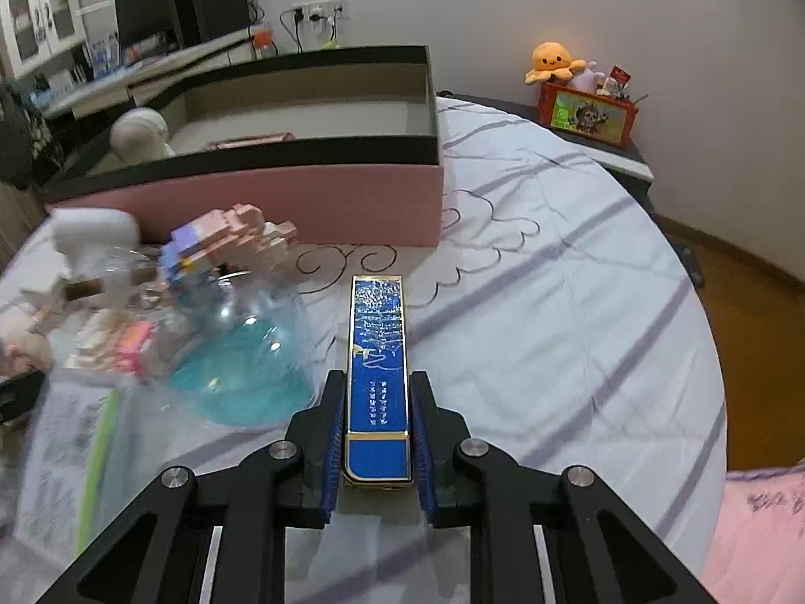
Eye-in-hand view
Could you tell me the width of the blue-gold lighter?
1.8 centimeters
